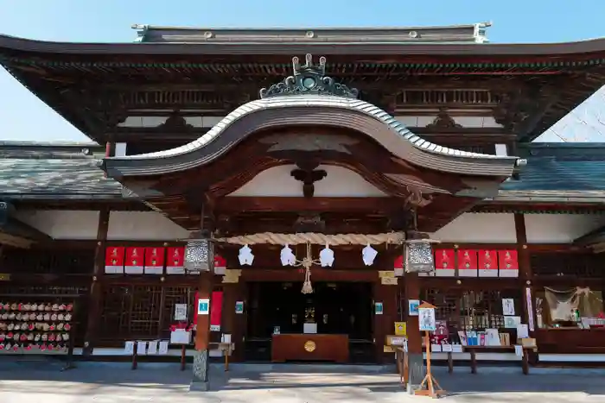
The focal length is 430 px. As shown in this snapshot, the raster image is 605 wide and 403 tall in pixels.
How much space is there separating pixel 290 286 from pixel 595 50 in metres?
12.5

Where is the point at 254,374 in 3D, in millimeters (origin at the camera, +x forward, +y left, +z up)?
(9484, 1048, -3777)

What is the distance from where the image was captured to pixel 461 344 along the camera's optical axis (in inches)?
387

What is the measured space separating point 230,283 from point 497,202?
20.3 ft

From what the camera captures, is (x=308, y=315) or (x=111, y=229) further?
(x=308, y=315)

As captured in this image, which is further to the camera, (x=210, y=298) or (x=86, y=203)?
(x=86, y=203)

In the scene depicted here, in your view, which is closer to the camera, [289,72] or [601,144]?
[289,72]

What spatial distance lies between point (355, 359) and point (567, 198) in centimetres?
640

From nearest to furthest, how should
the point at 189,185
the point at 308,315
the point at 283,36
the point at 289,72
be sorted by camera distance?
the point at 189,185 < the point at 289,72 < the point at 283,36 < the point at 308,315

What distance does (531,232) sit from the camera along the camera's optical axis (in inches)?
401

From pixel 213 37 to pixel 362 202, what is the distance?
264 inches

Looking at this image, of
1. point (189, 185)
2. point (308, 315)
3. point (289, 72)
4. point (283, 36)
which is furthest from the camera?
point (308, 315)

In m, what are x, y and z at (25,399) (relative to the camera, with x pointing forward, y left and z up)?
(7.08, 4.52, -3.23)

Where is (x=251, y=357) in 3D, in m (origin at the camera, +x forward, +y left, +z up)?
(11.98, 1.40, -4.32)

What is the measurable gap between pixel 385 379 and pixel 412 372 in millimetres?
1531

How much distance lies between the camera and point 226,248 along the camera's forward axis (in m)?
9.66

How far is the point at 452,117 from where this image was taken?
9.95 meters

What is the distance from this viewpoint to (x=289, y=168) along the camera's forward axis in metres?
7.82

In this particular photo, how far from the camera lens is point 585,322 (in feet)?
32.2

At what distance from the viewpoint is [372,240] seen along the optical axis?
792 centimetres

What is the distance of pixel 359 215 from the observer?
892 cm

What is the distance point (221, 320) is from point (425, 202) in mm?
5721

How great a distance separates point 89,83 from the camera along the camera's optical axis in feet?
30.9
